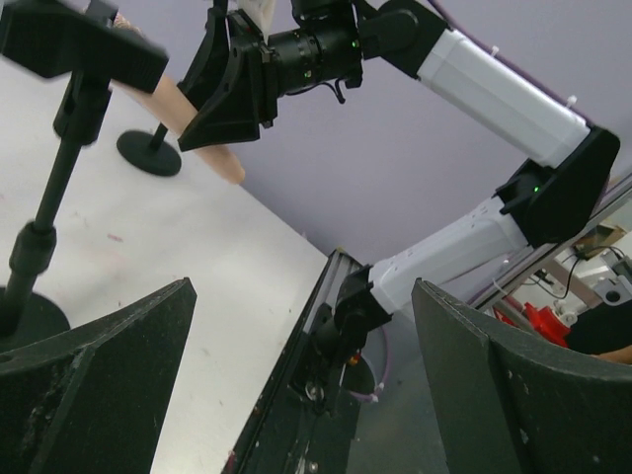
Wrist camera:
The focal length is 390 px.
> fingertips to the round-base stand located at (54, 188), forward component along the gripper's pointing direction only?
10.8 cm.
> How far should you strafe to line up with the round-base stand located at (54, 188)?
16.8 cm left.
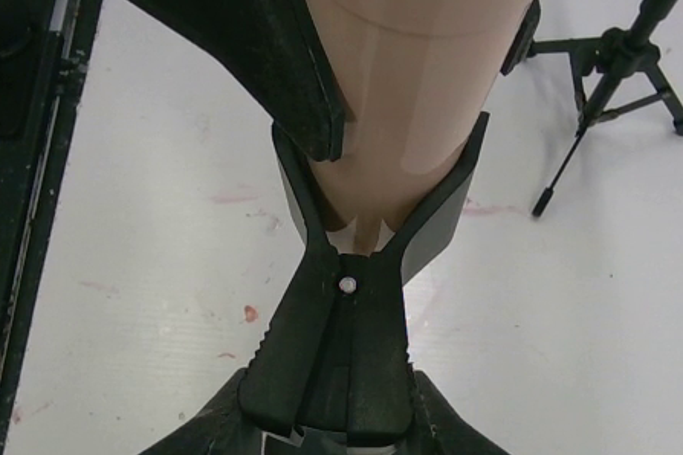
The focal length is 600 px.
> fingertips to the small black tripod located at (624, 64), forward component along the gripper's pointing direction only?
30.3 cm.
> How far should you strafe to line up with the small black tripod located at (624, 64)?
18.8 cm right.
